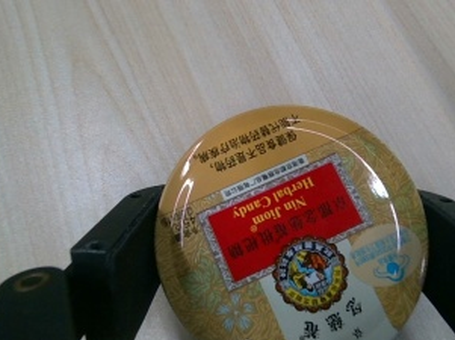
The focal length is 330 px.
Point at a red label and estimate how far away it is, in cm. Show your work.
Location: (303, 207)
Endpoints: (221, 250), (346, 190)
Apparent size = √((346 − 221)² + (250 − 190)²) = 139 px
Actual size ≈ 3.2 cm
Distance from the camera = focal length × actual size ÷ apparent size = 330 × 3.2 ÷ 139 = 7.6 cm
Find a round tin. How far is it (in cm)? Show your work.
Location: (290, 245)
Endpoints: (156, 233), (427, 233)
Apparent size = 427 − 156 = 271 px
Actual size ≈ 6.3 cm
Distance from the camera = focal length × actual size ÷ apparent size = 330 × 6.3 ÷ 271 = 7.7 cm
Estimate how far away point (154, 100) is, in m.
0.120
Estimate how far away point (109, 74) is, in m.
0.123
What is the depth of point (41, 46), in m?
0.126
